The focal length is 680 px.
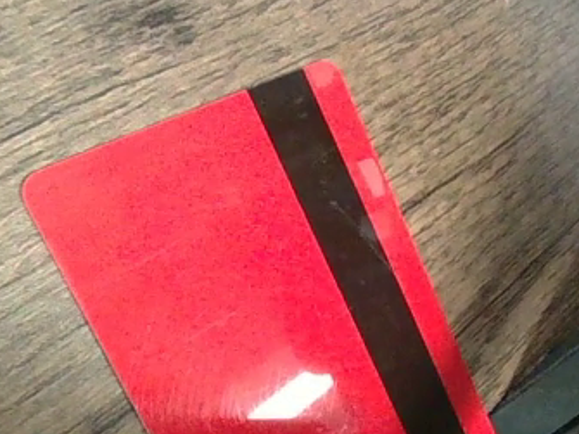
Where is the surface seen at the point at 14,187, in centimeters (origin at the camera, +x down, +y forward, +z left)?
(-0.4, 9.2, 3.6)

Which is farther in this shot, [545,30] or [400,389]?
[545,30]

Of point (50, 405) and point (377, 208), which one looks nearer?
point (50, 405)

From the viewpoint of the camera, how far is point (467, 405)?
11.9 cm

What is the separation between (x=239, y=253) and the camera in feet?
0.337

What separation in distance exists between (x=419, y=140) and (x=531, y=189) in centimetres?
2.9

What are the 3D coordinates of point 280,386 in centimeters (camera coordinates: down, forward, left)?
(2.6, 10.3, 0.1)

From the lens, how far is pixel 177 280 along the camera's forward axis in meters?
0.099

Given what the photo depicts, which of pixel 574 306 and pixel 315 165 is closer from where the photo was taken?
pixel 315 165

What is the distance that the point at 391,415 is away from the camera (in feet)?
0.366

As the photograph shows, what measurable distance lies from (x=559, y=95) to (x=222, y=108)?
0.075 meters

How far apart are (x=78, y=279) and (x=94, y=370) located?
0.041ft

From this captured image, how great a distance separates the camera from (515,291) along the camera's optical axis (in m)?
0.128

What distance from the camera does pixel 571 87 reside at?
0.463 ft

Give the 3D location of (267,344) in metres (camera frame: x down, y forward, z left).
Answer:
(0.020, 0.103, 0.003)

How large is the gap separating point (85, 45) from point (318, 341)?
0.055 m

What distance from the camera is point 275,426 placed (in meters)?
0.102

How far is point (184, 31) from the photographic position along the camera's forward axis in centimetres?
10.5

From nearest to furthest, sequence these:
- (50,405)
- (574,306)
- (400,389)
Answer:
(50,405), (400,389), (574,306)

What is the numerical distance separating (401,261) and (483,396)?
1.24 inches

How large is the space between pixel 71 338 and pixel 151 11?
0.048m

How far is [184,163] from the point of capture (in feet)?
0.334

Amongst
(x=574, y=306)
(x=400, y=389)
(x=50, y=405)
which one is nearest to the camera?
(x=50, y=405)
